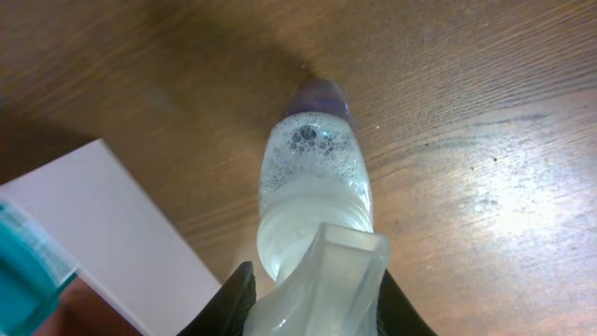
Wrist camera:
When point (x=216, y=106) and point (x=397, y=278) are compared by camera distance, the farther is point (x=397, y=278).
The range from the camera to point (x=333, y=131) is 140 mm.
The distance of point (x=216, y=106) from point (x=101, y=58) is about 93 mm.
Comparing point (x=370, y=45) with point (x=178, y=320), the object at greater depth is point (x=178, y=320).
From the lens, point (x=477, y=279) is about 290 mm away.
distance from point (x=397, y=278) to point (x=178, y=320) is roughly 203 mm
